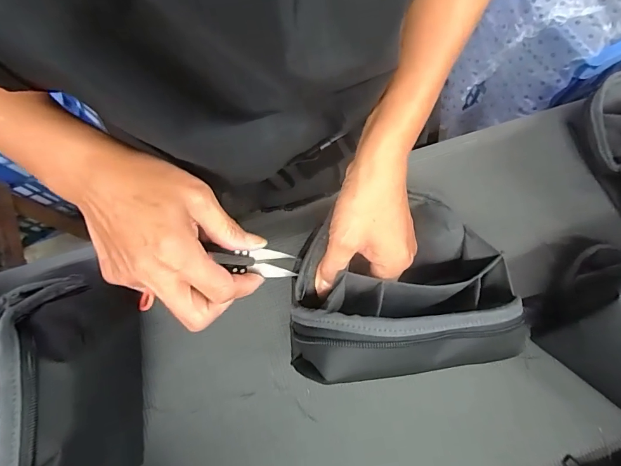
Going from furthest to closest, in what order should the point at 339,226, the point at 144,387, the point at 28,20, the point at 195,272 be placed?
the point at 144,387, the point at 339,226, the point at 195,272, the point at 28,20

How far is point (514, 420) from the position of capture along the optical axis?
365mm

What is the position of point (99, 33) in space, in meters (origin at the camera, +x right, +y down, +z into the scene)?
(-0.086, -0.082, 0.168)

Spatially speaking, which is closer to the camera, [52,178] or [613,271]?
[52,178]

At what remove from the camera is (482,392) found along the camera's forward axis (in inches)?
15.33

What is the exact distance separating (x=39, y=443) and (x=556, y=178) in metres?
0.494

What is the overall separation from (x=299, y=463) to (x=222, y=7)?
1.301 feet

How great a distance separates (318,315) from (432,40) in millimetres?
185

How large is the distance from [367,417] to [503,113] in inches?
35.24

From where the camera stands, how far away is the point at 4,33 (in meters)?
0.161

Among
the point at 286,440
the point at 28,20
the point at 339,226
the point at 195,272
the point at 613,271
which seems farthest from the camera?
the point at 286,440

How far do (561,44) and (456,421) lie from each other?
2.744 feet

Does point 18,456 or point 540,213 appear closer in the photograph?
point 18,456

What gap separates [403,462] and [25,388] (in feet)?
1.080

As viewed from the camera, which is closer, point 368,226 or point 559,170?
point 368,226

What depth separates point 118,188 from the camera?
23.0 centimetres

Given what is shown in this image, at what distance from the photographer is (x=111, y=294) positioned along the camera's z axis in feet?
1.169

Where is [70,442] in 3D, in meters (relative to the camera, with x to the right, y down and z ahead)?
(-0.151, 0.133, 0.262)

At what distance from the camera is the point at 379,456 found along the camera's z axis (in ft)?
1.291

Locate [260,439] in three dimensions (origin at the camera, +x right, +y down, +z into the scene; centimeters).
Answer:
(-4.8, 20.4, 38.9)

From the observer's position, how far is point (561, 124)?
40.8 cm

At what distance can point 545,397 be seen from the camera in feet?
1.175

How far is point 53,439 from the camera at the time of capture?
0.254 metres
